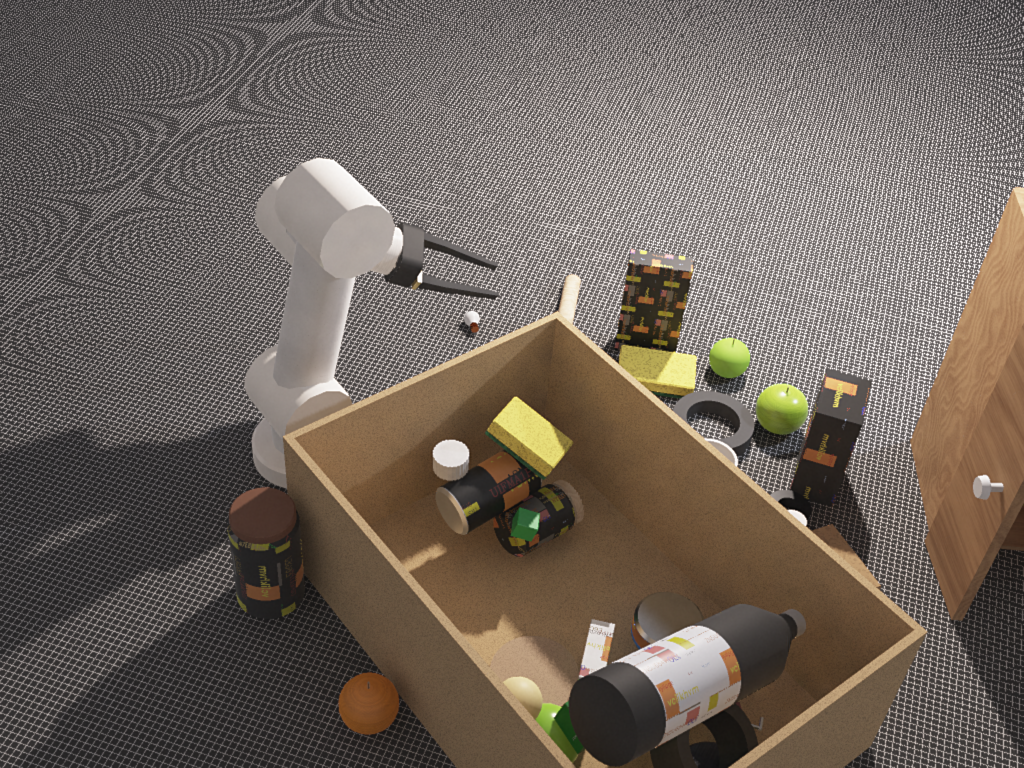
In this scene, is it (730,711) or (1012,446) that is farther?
(1012,446)

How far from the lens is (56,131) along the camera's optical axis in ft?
7.277

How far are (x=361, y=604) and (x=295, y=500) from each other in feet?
0.486

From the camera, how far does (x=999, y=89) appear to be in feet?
8.377

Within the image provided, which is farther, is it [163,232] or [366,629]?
[163,232]

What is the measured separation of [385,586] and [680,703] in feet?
1.115

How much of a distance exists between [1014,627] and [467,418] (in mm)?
731

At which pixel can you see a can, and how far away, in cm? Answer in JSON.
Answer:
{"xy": [485, 492], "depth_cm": 151.6}

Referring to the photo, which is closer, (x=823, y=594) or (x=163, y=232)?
(x=823, y=594)

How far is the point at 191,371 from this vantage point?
1.798 metres

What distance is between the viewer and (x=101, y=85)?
2.338m

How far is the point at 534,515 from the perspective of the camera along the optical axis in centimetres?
152.8

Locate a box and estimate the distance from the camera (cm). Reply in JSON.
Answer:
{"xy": [830, 437], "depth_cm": 161.2}

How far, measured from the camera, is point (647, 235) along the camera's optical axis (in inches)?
83.07

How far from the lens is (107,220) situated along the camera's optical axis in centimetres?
204.2

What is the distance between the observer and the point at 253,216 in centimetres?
207.5

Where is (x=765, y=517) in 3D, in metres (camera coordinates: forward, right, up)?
(1.406, 0.284, -0.149)

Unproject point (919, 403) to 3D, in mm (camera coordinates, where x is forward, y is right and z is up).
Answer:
(1852, 601, -29)

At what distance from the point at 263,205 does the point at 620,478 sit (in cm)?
57.4
